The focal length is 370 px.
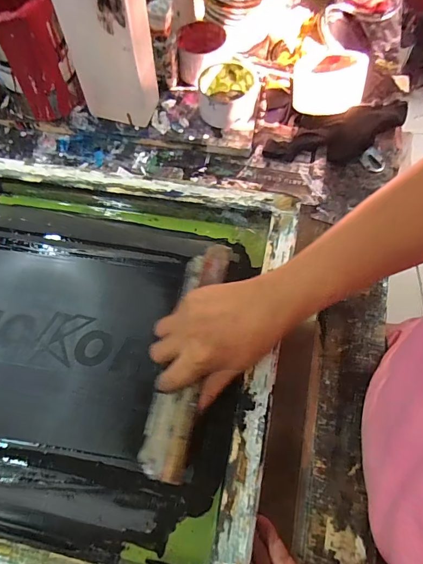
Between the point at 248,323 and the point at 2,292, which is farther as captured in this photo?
the point at 2,292

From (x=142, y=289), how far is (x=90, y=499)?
244 millimetres

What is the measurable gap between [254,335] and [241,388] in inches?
2.73

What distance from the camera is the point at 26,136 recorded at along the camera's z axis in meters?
0.591

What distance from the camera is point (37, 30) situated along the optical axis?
0.487 meters

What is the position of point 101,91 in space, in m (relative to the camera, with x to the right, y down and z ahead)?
(-0.158, -0.263, 0.537)

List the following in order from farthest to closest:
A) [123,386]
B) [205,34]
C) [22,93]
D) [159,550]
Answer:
[205,34] > [22,93] > [123,386] > [159,550]

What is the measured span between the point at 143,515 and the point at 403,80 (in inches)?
28.10

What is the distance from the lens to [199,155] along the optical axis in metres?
0.566

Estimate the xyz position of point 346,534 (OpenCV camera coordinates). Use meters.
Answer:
(0.133, 0.254, 0.363)

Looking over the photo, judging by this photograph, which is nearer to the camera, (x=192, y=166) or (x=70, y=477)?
(x=70, y=477)

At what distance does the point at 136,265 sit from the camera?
487 millimetres

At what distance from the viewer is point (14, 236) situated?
506mm

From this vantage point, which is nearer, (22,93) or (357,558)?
(357,558)

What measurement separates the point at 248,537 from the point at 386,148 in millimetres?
544

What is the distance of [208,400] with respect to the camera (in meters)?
0.348

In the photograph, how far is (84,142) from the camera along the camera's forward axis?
0.585 meters

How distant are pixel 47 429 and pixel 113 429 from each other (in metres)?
0.073

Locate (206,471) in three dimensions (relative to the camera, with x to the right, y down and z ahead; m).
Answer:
(-0.007, 0.200, 0.376)

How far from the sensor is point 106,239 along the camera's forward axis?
0.505m

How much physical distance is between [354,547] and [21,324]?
43.9cm

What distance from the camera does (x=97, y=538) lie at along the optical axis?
34.5 cm

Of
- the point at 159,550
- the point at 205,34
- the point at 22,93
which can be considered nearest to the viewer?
the point at 159,550
